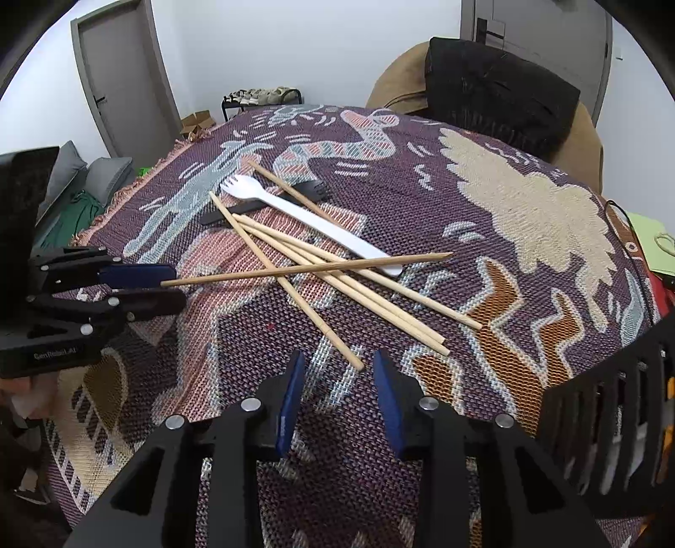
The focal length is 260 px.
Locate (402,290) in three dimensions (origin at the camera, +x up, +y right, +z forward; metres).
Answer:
(-0.001, 0.037, 0.146)

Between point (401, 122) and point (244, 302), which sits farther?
point (401, 122)

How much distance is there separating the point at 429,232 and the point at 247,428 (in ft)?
0.55

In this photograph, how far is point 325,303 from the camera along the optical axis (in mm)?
149

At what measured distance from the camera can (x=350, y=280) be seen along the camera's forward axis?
15.3 centimetres

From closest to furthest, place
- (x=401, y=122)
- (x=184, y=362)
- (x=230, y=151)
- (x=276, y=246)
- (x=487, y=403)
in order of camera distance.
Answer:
1. (x=487, y=403)
2. (x=184, y=362)
3. (x=276, y=246)
4. (x=230, y=151)
5. (x=401, y=122)

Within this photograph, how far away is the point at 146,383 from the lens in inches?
4.73

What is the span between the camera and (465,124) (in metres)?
0.34

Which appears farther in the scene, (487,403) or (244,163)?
(244,163)

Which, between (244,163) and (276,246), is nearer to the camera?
(276,246)

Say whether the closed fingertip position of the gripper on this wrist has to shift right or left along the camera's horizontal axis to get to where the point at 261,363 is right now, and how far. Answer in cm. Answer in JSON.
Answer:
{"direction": "left", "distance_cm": 4.1}

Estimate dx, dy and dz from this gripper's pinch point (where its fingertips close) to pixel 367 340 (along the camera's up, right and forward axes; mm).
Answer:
(9, 15, 5)

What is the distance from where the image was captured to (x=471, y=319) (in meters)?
0.13

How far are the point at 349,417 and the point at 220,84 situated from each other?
245.5 cm

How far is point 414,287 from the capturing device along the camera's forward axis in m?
0.15

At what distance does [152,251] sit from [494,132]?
0.50 metres

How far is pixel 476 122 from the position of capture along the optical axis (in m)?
0.32

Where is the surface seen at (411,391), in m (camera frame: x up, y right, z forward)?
(-0.038, 0.028, 0.088)

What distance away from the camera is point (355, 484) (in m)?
0.09

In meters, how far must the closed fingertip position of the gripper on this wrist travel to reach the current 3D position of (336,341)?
0.01

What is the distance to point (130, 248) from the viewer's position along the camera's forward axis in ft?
0.63

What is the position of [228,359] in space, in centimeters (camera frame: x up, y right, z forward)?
(-3.9, -6.0, 13.1)

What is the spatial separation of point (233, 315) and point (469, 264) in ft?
0.51

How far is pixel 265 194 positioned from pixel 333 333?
5.14 inches

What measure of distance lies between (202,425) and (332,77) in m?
1.82

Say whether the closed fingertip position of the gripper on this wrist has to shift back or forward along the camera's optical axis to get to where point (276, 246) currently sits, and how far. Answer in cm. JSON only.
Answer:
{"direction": "forward", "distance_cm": 4.2}

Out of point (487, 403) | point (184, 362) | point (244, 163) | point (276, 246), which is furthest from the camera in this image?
point (244, 163)
